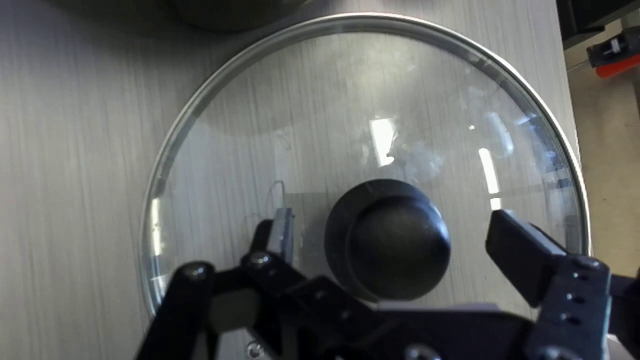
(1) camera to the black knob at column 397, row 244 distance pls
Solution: 16.2 cm.
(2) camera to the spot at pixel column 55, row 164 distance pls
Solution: 20.8 cm.
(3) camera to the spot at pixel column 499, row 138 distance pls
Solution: 22.1 cm.
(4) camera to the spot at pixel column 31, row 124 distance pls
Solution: 20.8 cm.
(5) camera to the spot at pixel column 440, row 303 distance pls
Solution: 21.5 cm.
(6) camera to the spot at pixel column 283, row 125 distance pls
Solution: 21.6 cm.
